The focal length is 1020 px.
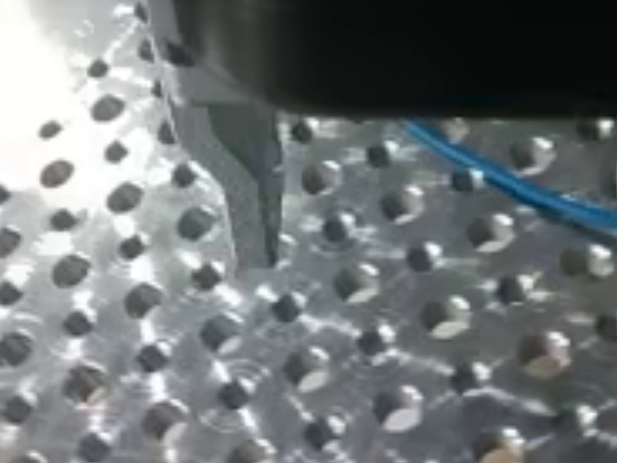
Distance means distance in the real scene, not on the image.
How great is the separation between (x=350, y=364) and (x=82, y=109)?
0.325ft

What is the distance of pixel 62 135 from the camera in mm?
245

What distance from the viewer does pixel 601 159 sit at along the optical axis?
20.2cm

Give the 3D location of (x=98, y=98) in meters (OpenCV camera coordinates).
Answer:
(-0.050, -0.032, 0.249)

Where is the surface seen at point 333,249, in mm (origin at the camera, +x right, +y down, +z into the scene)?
(5, 4, 208)

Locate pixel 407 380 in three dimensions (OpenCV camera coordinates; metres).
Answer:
(0.018, 0.028, 0.189)

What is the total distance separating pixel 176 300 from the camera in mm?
212

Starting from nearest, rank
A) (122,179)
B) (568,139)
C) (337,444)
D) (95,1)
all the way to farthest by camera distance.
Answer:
(337,444) < (568,139) < (122,179) < (95,1)

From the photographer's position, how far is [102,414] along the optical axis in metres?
0.202

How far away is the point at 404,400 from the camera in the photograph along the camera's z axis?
0.187 metres

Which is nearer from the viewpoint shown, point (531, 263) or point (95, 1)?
point (531, 263)

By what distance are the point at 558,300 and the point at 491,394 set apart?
0.073 feet

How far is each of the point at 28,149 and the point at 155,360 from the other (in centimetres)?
7.0

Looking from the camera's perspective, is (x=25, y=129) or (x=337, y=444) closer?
(x=337, y=444)

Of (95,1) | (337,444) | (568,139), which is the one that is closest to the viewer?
(337,444)

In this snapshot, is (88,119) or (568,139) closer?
(568,139)

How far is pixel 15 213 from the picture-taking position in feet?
0.773

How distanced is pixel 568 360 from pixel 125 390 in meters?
0.086

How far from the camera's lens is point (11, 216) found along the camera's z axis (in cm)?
23.6

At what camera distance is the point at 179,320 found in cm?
20.9

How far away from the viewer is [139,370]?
20.5 centimetres
